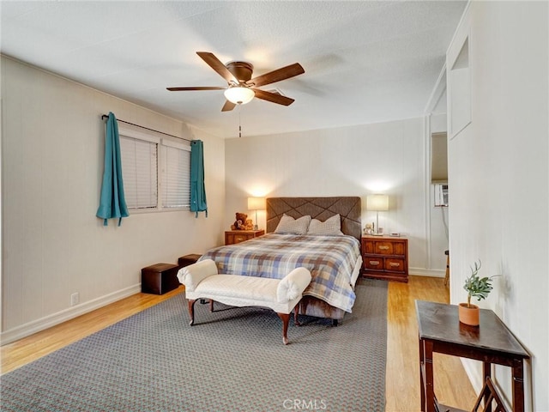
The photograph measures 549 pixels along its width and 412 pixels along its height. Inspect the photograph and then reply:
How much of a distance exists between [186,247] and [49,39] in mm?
3269

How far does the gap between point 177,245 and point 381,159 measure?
3765 mm

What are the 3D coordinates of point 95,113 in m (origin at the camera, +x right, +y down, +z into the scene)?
(-2.17, -1.12, 3.28)

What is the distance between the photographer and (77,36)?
221 cm

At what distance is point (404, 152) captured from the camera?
4516 millimetres

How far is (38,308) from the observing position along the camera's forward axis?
2703mm

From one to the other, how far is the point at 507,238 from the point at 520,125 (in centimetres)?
55

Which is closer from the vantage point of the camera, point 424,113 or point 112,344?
point 112,344

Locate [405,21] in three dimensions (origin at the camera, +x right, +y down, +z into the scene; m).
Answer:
(1.00, -1.41, 2.07)

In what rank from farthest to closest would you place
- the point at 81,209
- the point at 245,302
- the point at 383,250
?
1. the point at 383,250
2. the point at 81,209
3. the point at 245,302

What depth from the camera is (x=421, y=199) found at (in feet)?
14.5

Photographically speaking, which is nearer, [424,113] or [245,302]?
[245,302]

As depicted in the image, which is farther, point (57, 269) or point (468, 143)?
point (57, 269)

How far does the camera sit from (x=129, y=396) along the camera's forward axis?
175 cm

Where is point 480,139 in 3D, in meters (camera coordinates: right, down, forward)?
(1.29, -0.42, 1.69)

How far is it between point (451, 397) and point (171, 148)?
450cm

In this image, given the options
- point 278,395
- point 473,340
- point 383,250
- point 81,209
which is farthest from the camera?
point 383,250

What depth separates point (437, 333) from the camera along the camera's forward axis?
4.33ft

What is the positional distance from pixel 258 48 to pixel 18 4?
1697 mm

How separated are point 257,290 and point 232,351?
0.53 metres

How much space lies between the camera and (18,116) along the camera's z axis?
8.42 feet

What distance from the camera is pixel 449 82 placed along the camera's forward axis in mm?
2406

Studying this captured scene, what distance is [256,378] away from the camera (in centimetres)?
192
